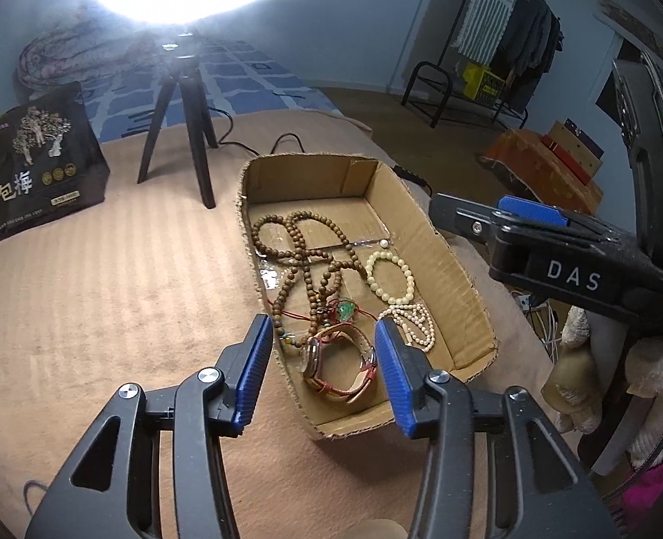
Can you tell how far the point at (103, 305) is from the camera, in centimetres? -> 19.6 cm
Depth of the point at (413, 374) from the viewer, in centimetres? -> 8.3 cm
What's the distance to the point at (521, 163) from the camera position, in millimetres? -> 1172 mm
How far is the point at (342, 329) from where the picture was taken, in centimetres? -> 23.0 cm
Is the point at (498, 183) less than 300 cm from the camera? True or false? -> true
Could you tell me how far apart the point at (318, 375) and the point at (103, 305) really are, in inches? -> 8.3 in
